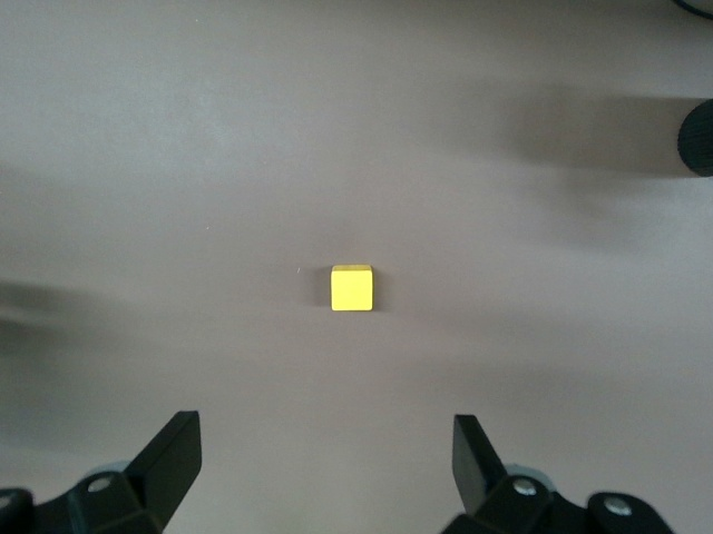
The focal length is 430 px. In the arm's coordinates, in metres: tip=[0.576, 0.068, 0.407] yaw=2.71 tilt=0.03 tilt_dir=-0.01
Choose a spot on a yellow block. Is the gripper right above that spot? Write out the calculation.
Yellow block: at (351, 289)
Where the gripper would land: (354, 280)
Offset right in the image ~ -0.004 m
Offset up in the image ~ -0.012 m
Image right, in the arm's axes = (cos(yaw), sin(yaw)) = (cos(2.71), sin(2.71)) = (-0.908, 0.418)
Image up, in the arm's axes = (-sin(yaw), cos(yaw)) = (-0.418, -0.908)
Move = offset right * image right + offset up * image up = -0.004 * (-0.908, 0.418) + (-0.012) * (-0.418, -0.908) = (0.009, 0.009) m
New position = tip + move = (0.576, 0.068) + (0.009, 0.009) = (0.585, 0.077) m
Length of the move = sqrt(0.009**2 + 0.009**2) = 0.013 m
Lined up (within 0.02 m)? 0.013 < 0.02, so yes
